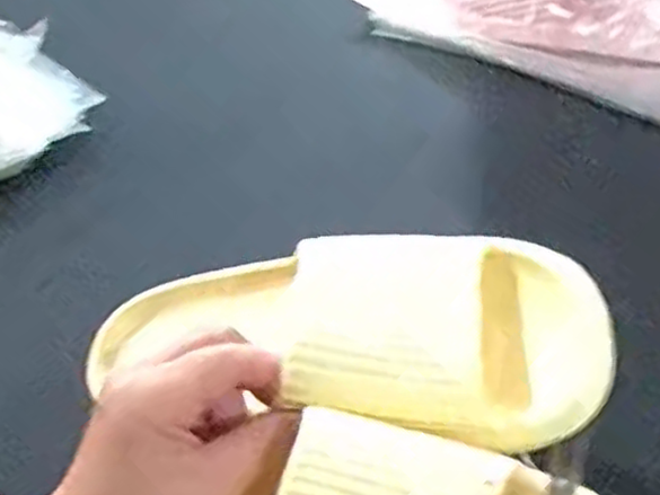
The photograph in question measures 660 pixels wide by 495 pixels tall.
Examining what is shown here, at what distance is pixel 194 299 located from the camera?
1.400 feet

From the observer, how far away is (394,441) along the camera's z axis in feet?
0.995

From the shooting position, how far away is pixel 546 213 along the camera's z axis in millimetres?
671

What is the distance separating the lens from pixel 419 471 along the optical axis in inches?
11.63

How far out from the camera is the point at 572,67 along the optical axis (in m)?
0.702

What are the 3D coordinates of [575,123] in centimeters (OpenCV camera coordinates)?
(20.0, -10.0, 68.3)

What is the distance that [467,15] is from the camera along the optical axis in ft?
2.557

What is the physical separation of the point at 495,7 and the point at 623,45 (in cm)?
12.7

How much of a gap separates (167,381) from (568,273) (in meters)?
0.172

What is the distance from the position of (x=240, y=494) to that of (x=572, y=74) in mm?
507

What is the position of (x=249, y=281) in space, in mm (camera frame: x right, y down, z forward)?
(-41, 18, 421)

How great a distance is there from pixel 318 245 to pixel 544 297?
0.104 m

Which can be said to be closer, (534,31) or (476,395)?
(476,395)

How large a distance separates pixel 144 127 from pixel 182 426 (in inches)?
18.92

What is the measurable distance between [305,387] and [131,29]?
2.341 feet

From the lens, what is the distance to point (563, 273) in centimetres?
34.8

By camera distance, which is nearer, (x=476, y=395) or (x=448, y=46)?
(x=476, y=395)

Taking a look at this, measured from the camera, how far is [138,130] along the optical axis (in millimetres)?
734

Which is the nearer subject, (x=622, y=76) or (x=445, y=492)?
(x=445, y=492)

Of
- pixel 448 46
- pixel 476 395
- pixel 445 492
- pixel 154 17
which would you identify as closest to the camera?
pixel 445 492

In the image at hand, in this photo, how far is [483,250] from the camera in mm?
364

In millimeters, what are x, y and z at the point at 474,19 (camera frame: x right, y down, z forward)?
(132, -207, 771)

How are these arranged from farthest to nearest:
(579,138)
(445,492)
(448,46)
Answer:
(448,46) > (579,138) > (445,492)
